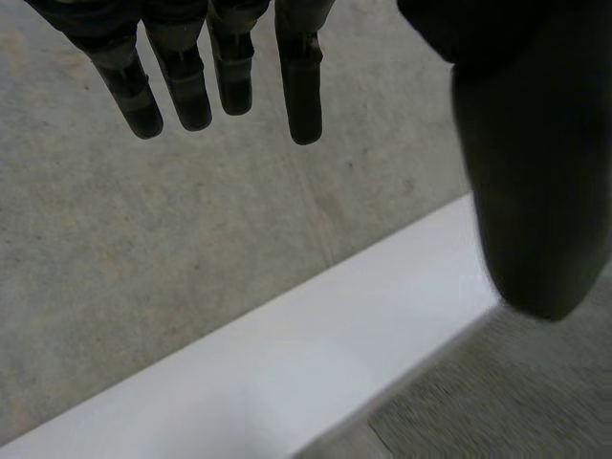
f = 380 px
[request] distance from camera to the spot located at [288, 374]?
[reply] 439 mm
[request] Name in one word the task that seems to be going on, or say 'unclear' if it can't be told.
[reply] Unclear
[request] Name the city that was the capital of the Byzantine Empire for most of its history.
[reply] Constantinople
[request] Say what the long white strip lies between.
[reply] Two grey surfaces
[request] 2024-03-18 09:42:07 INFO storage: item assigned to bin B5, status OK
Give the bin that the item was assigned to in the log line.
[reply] B5
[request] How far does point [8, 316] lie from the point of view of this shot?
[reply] 454 mm
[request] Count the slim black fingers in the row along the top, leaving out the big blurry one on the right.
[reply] There are four slim black fingers.
